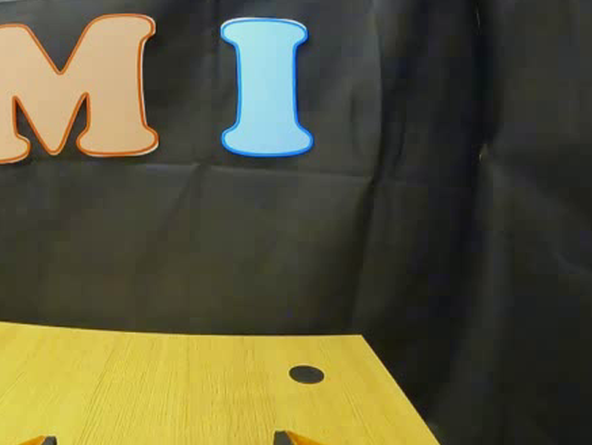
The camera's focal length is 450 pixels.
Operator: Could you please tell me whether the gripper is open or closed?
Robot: The gripper appears to be open, as its two tips are well apart.
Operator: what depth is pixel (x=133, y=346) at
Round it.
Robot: 64 centimetres
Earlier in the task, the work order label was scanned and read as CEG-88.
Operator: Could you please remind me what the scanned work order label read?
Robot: CEG-88
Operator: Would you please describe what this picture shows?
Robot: A light wooden tabletop with a black round spot stands in front of a dark fabric backdrop, on which a tan letter M and a blue letter I are displayed.
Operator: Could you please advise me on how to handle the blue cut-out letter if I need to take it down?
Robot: Peel it off gently by the edges.
